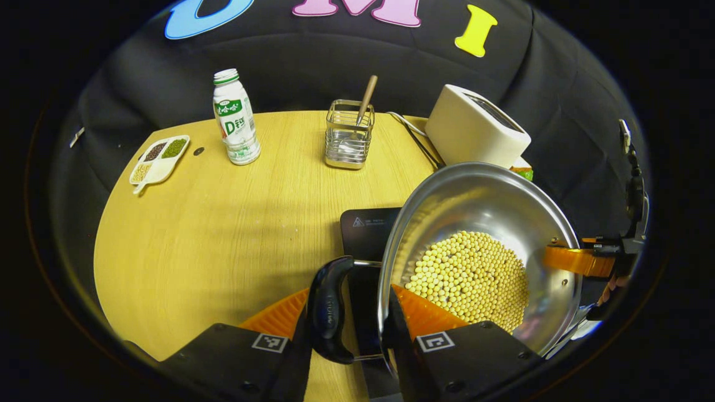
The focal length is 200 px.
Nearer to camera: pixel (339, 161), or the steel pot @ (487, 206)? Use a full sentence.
In this photo, of pixel (339, 161) and the steel pot @ (487, 206), the one closer to the camera is the steel pot @ (487, 206).
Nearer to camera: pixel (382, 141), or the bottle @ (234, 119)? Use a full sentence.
In this photo, of pixel (382, 141) and the bottle @ (234, 119), the one closer to the camera is the bottle @ (234, 119).
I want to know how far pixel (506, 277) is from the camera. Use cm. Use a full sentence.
Seen from the camera, pixel (506, 277) lies at a depth of 18.1 cm.
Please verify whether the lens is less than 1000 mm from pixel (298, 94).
Yes.
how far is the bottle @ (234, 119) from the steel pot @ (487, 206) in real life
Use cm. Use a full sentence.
Measured point to point, the steel pot @ (487, 206) and the bottle @ (234, 119) are 38.6 cm apart.
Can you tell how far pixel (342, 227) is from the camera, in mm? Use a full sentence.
The camera sees pixel (342, 227) at a depth of 219 mm.
